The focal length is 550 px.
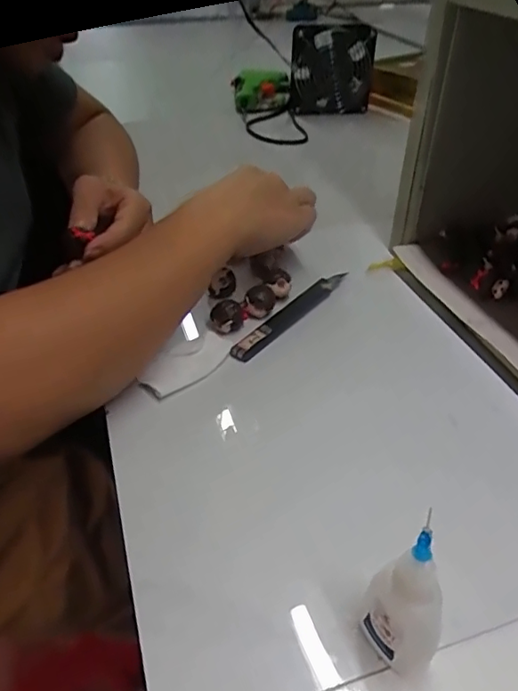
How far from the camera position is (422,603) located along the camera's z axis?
222 millimetres

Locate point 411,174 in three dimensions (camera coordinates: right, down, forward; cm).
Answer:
(13.1, -14.6, 47.1)

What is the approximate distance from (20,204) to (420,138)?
1.144ft

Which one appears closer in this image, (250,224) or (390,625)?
(390,625)

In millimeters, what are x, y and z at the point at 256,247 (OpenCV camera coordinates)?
(-2, -74, 414)

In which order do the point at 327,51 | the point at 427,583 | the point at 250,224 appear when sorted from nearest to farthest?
the point at 427,583, the point at 250,224, the point at 327,51

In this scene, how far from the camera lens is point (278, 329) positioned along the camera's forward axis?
0.424 m

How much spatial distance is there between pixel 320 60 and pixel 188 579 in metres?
0.726

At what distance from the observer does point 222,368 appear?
1.291 feet

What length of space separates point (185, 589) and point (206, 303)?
236mm

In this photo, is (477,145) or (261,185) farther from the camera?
(477,145)

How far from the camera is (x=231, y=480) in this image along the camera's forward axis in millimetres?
437

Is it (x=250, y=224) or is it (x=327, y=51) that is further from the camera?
(x=327, y=51)

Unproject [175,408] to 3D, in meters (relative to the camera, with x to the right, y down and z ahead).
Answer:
(-0.057, 0.043, 0.376)

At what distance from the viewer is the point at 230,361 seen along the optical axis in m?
0.398

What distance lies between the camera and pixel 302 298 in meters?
0.452

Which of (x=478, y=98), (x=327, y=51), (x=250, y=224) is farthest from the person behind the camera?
(x=327, y=51)

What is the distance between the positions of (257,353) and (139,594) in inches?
8.48

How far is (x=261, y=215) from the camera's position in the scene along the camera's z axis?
40.2cm

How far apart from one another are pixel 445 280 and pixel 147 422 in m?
0.270

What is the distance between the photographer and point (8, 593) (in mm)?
439

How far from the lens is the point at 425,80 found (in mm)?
423

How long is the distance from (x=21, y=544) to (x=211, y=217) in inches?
11.91
